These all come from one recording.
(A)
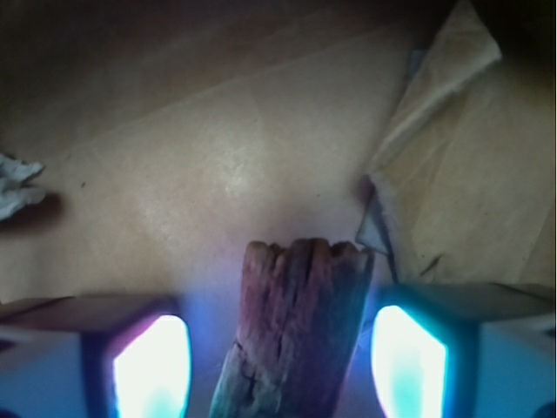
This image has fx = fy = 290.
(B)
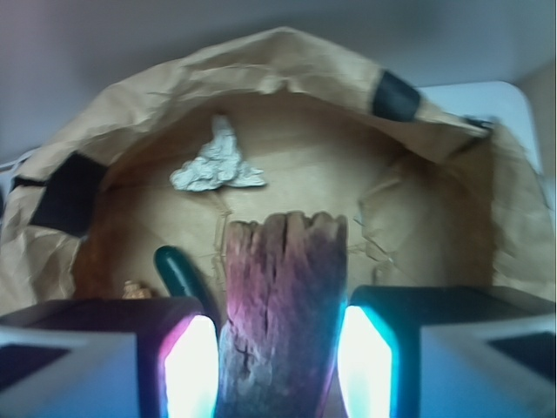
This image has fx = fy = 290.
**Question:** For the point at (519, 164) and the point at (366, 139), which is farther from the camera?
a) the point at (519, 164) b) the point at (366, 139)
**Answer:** b)

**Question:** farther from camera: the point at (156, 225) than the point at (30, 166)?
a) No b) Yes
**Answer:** b)

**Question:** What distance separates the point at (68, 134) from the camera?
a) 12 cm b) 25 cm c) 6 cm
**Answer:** a)

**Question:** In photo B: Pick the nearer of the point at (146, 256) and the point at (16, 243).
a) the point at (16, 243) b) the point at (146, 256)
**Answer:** a)

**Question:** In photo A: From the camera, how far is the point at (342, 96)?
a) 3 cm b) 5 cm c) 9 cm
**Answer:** c)

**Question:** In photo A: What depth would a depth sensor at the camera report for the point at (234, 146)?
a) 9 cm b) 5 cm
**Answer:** a)

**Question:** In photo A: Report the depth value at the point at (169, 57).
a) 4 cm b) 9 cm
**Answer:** b)

